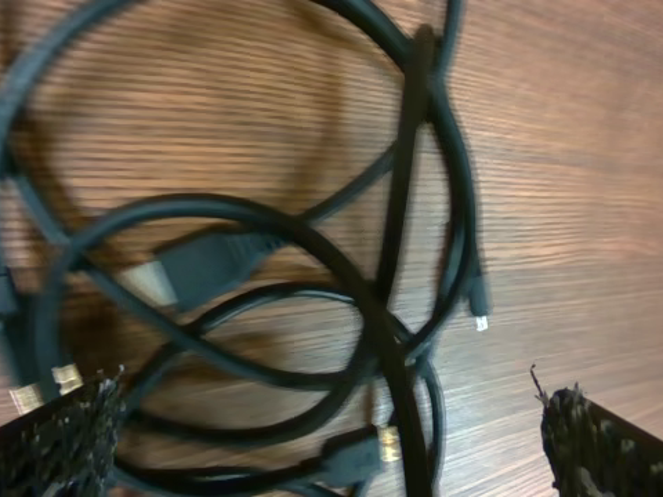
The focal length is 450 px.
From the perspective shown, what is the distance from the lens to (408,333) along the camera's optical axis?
18.6cm

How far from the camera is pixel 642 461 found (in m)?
0.067

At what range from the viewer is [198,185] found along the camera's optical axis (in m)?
0.138

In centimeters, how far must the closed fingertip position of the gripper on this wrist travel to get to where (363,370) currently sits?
7.0

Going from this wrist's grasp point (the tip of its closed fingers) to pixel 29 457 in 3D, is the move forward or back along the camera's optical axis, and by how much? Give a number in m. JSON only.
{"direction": "back", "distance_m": 0.026}

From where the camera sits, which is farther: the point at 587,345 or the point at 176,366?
the point at 587,345

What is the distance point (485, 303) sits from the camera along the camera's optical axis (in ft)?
0.682

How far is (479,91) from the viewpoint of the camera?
184mm

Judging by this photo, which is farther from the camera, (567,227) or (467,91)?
(567,227)

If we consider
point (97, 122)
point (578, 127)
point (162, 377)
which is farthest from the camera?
point (578, 127)

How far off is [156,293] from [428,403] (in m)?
0.133

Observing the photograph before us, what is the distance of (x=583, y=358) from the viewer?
0.263 meters

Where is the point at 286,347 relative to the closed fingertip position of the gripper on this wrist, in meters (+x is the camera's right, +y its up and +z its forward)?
(-0.017, -0.002, 0.069)

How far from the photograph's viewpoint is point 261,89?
0.465 ft

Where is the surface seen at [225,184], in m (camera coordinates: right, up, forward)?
(-0.033, 0.020, 0.142)

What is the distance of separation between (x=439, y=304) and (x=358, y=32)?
11.2 centimetres

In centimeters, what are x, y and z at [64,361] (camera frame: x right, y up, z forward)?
(-7.6, -3.2, 12.8)

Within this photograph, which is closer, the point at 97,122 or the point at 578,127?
the point at 97,122

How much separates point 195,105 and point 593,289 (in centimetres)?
23.5

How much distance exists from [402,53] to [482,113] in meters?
0.050

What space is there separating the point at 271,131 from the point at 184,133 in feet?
0.090

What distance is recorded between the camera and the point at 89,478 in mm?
86

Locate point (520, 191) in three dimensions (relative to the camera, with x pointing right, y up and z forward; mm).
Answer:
(88, 27, 208)

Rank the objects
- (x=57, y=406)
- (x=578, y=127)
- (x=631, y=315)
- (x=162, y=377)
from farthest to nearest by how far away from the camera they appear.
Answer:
(x=631, y=315)
(x=578, y=127)
(x=162, y=377)
(x=57, y=406)

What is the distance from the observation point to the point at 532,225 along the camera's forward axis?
0.710ft

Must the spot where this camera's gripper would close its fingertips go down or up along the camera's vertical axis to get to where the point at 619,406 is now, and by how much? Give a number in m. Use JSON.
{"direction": "down", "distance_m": 0.073}
